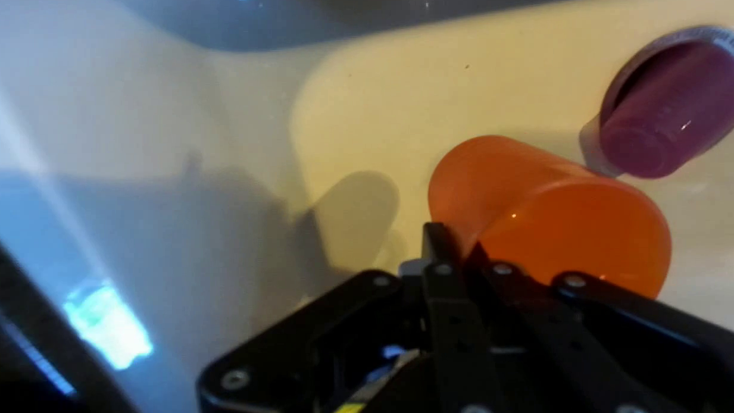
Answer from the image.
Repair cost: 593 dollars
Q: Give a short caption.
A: Gripper reaching an orange cup
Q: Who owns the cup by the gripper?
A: Can't tell from the photo.
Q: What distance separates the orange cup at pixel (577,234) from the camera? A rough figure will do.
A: 19 cm or so.
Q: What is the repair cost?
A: 593 dollars
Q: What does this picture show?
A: A black gripper is at an orange cup lying on its side on a pale surface, with a purple cup-like object nearby and shadows to the left.
